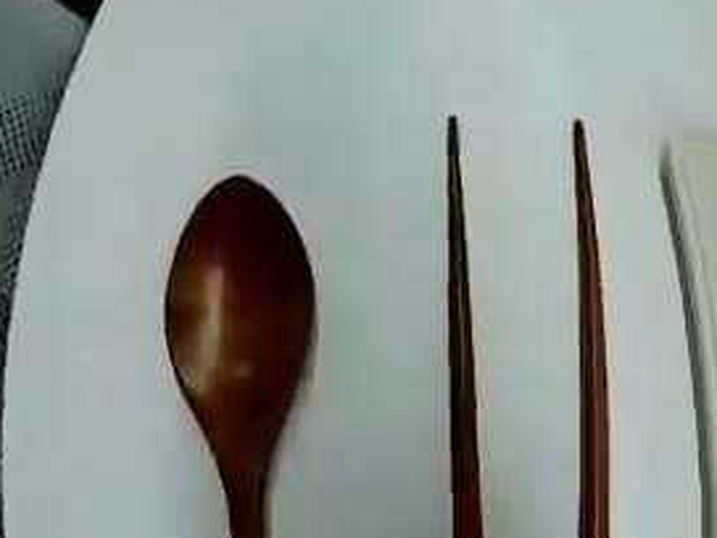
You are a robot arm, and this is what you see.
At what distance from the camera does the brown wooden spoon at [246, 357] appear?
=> 12.5 centimetres
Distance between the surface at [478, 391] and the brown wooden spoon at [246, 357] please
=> 5.5 centimetres
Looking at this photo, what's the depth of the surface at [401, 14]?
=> 18.0 centimetres
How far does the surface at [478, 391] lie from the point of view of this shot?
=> 12.6 centimetres
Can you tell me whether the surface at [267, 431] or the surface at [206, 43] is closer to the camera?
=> the surface at [267, 431]
